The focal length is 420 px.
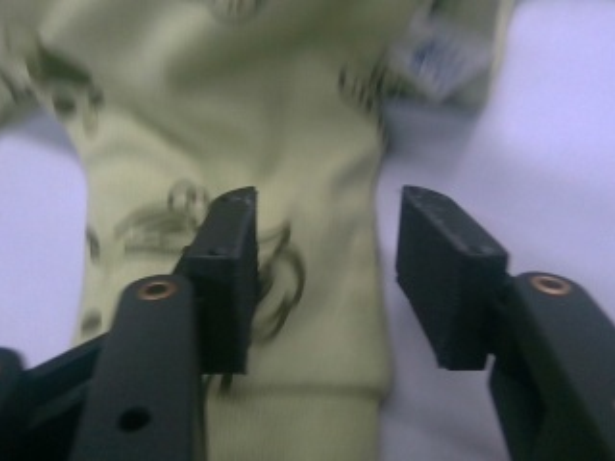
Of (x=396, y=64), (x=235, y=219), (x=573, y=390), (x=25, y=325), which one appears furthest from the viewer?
(x=396, y=64)

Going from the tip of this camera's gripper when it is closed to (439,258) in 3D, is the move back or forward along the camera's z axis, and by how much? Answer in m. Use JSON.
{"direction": "back", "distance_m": 0.032}

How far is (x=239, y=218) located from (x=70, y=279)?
0.061 m

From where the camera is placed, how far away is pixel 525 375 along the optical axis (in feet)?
0.209

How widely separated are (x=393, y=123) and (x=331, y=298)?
0.069 meters

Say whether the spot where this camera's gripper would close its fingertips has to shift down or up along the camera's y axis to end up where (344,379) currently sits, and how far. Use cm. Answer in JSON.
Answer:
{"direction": "down", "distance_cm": 2.4}

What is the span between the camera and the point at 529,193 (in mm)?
124

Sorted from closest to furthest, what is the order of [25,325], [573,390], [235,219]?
[573,390] → [235,219] → [25,325]

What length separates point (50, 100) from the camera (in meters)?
0.156

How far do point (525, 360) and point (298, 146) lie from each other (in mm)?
81

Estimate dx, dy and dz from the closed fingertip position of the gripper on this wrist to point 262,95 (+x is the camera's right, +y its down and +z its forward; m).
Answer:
(-0.021, -0.049, 0.017)

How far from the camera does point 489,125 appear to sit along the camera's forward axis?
0.452 feet

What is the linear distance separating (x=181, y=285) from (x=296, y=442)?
40mm

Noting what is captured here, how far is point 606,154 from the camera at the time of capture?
5.02 inches

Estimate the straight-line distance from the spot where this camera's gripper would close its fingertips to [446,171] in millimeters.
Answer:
48

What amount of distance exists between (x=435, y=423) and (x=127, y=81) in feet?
0.457

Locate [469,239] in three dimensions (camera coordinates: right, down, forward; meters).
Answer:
(0.030, 0.002, 0.077)

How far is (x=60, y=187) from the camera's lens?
0.450 ft

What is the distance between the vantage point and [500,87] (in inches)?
5.74

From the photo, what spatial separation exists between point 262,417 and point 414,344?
0.036 m

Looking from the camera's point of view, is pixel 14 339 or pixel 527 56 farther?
pixel 527 56

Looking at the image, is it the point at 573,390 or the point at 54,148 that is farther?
the point at 54,148

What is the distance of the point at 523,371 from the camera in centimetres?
6.4

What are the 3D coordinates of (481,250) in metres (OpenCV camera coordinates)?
(0.031, 0.004, 0.074)

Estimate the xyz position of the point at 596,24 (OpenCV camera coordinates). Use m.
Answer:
(0.107, -0.076, 0.155)

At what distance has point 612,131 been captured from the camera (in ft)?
0.431

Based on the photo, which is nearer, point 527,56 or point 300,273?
point 300,273
